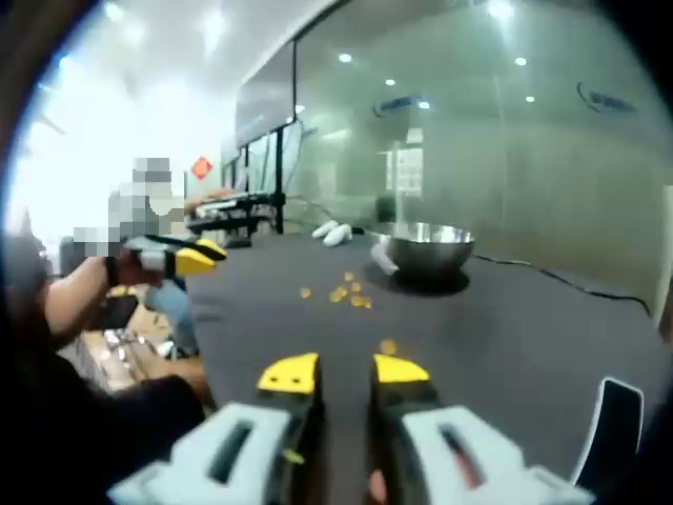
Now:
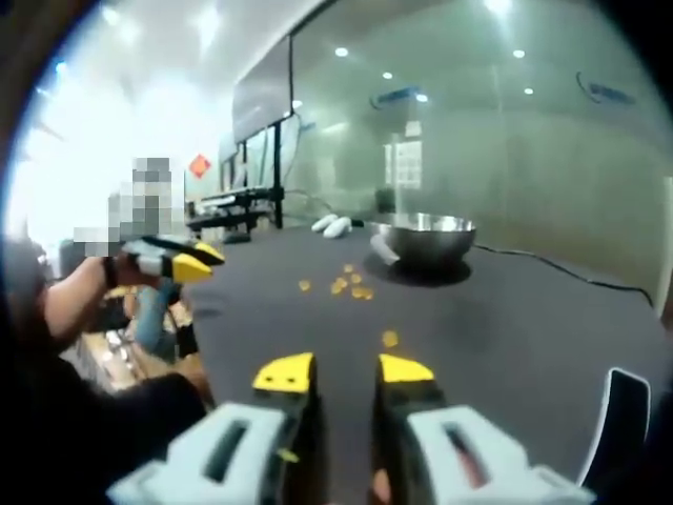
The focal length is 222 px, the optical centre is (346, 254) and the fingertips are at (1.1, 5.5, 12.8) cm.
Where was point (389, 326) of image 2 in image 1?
[387, 335]
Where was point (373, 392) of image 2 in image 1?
[369, 394]
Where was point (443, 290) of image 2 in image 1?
[441, 300]
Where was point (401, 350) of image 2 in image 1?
[398, 355]
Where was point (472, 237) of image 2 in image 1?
[470, 248]
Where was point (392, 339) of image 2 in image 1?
[390, 347]
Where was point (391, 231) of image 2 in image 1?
[391, 242]
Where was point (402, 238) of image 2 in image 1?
[401, 249]
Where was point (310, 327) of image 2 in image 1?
[311, 333]
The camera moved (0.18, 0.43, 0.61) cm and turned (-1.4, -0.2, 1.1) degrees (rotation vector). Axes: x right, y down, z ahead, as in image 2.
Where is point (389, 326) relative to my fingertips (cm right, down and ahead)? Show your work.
Same point in image 1: (387, 335)
Lens distortion: small
With the camera's turn undone = (387, 335) rotated by (1.4, 0.2, -1.1) degrees = (389, 328)
Parallax in y = 328 - 326 = 2 px, too small to triangulate
Estimated depth ≈ 22.7 cm
Right of the camera ≈ 4.6 cm
Down from the camera ≈ 7.8 cm
From the fingertips = (right, down, depth) - fingertips = (4.6, 7.8, 22.7) - (1.1, 5.5, 12.8) = (3.5, 2.3, 9.9) cm
Between the fingers? no
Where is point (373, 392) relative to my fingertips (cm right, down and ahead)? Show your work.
Same point in image 1: (369, 394)
Lens distortion: too large to triangulate
Estimated depth ≈ 14.2 cm
Right of the camera ≈ 2.1 cm
Down from the camera ≈ 10.4 cm
From the fingertips = (right, down, depth) - fingertips = (2.1, 10.4, 14.2) - (1.1, 5.5, 12.8) = (1.0, 4.9, 1.4) cm
Between the fingers? no
